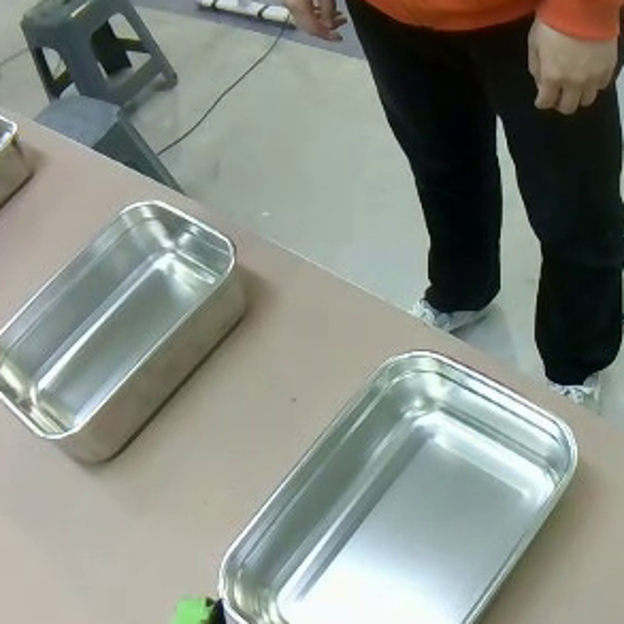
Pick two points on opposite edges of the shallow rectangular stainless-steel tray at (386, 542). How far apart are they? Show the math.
Real span ≈ 12.9 cm
Opposite edges: (308, 451), (492, 595)
Span in the image = √((492 - 308)² + (595 - 451)²) = 234 px
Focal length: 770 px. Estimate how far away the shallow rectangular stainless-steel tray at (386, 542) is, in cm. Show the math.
Depth = focal length × real span / span in the image = 770 × 12.9 / 234 = 42.4 cm
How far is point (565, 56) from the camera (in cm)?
69.6
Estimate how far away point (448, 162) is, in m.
1.148
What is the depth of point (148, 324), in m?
0.555
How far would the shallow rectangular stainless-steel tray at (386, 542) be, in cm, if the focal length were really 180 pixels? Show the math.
Depth = focal length × real span / span in the image = 180 × 12.9 / 234 = 9.9 cm
